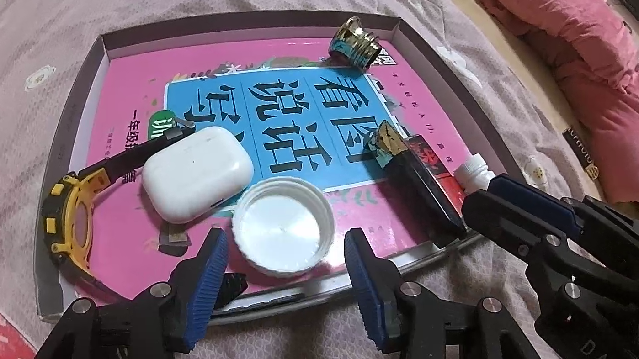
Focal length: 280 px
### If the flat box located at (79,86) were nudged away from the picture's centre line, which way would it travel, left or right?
left

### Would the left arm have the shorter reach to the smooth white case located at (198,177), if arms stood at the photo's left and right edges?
yes

